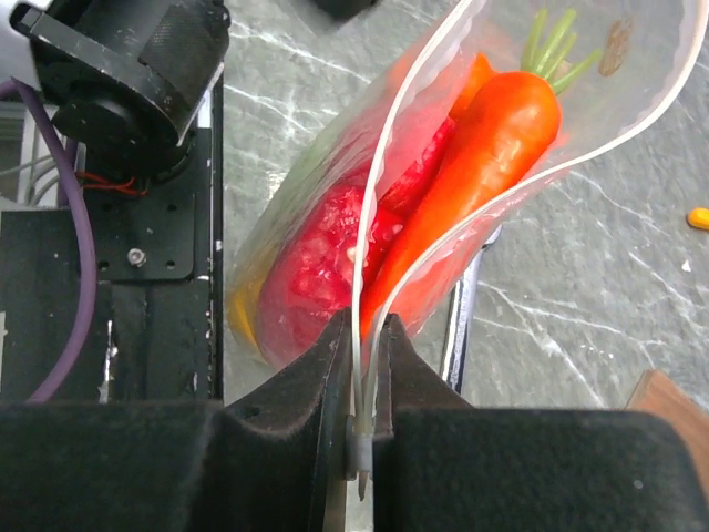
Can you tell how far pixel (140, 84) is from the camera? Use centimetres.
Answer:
22.3
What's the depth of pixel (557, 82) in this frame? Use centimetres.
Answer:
20.3
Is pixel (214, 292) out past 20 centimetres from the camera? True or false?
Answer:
True.
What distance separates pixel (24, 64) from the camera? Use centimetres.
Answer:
22.9
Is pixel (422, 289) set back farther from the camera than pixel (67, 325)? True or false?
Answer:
False.
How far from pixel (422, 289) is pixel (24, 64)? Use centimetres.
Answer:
21.2
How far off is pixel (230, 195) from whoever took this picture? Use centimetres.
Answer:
36.4
